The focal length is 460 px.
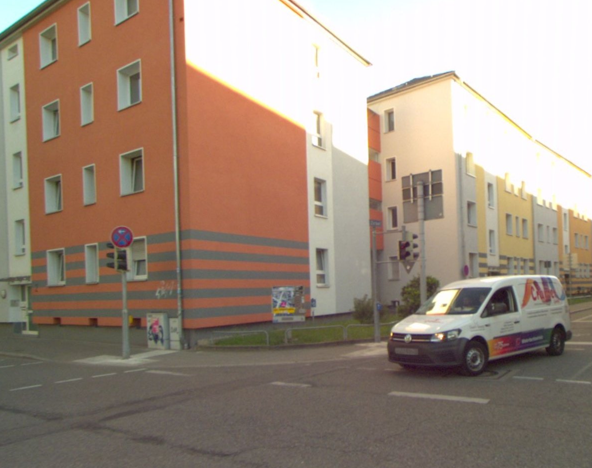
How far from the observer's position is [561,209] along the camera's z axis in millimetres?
35721

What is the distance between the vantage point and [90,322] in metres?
16.8

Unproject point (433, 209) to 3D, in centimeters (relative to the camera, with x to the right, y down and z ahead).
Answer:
(456, -78, 1456)

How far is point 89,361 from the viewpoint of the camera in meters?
13.4

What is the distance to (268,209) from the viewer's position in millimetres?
16107

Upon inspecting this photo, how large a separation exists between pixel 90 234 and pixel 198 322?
5.98m

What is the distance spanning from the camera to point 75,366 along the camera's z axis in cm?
1284

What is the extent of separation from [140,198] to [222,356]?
576 centimetres

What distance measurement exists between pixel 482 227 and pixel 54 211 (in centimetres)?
2025

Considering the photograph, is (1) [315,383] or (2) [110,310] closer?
(1) [315,383]

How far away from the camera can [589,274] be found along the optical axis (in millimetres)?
40720

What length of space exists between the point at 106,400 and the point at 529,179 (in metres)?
31.2

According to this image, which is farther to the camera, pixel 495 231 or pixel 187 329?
pixel 495 231

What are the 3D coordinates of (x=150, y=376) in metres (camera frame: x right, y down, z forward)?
(-3.12, 3.18, 10.28)

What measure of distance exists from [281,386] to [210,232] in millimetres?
6800

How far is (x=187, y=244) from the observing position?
533 inches

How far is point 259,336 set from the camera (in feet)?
47.9

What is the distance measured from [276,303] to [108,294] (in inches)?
257

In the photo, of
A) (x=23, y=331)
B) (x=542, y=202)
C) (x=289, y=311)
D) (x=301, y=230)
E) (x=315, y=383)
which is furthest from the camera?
(x=542, y=202)

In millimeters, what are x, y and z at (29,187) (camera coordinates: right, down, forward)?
(-10172, -1663, 19949)

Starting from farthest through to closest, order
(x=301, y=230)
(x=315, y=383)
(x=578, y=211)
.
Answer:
(x=578, y=211)
(x=301, y=230)
(x=315, y=383)

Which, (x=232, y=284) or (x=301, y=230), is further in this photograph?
(x=301, y=230)

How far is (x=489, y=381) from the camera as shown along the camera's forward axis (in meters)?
7.25
